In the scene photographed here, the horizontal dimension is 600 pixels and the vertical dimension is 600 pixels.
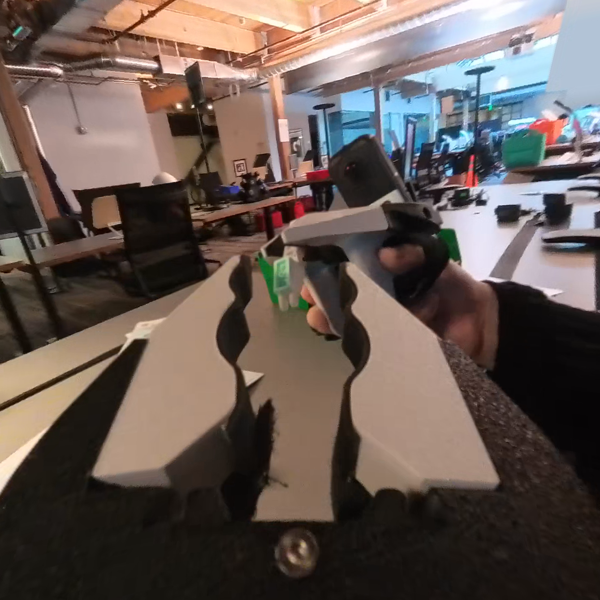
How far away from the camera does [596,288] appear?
0.719m

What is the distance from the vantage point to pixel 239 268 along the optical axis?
125mm

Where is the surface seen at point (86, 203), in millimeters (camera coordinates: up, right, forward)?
(652, -1451, 2430)

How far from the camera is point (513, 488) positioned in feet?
0.203

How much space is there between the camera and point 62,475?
2.42 inches

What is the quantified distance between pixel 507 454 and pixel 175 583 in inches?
2.32

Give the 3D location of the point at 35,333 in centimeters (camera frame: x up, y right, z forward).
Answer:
(-27.8, -216.5, 291.6)

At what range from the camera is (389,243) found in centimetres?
20.3

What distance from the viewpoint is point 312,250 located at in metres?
0.195

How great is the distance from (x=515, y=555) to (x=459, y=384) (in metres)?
0.034

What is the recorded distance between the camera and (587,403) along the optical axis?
255 mm

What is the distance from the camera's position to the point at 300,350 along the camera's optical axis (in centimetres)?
50.3

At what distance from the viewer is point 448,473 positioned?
0.064 meters

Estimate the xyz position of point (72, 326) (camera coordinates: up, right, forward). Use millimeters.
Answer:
(-232, -1902, 2988)

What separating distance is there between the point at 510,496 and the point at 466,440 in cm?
1.1
